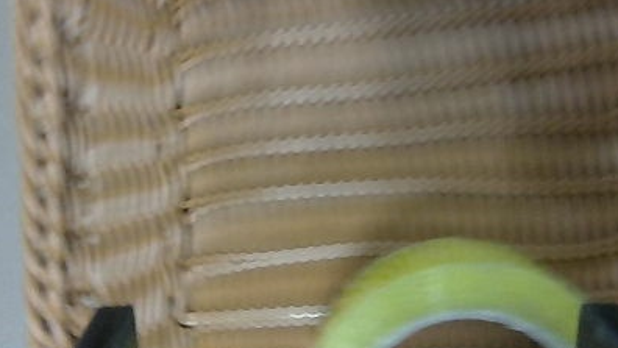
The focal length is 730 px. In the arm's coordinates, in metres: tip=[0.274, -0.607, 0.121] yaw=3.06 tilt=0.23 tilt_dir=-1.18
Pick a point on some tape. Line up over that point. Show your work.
Tape: at (431, 283)
Spot straight below the gripper: (374, 240)
Offset right in the image ≈ 0.020 m
Offset up in the image ≈ -0.007 m
Image right, in the arm's axes = (cos(yaw), sin(yaw)) = (cos(3.06), sin(3.06)) = (-0.997, 0.082)
Image up, in the arm's axes = (-sin(yaw), cos(yaw)) = (-0.082, -0.997)
Move = offset right × image right + offset up × image up = 0.020 × (-0.997, 0.082) + (-0.007) × (-0.082, -0.997) = (-0.019, 0.009) m
New position = tip + move = (0.274, -0.607) + (-0.019, 0.009) = (0.255, -0.598) m
Length of the move = √((-0.019)² + 0.009²) = 0.021 m
Lined up already (within 0.02 m)? 0.021 ≥ 0.02, so no
